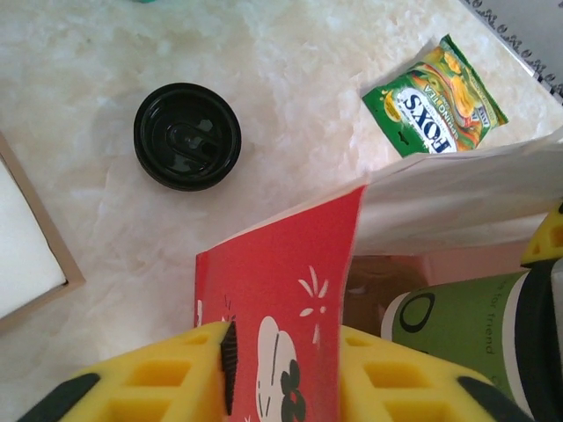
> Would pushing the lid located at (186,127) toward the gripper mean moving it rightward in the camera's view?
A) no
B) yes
B) yes
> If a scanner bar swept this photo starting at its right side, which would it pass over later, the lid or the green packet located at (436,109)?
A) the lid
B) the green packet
A) the lid
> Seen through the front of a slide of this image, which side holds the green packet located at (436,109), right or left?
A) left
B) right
B) right
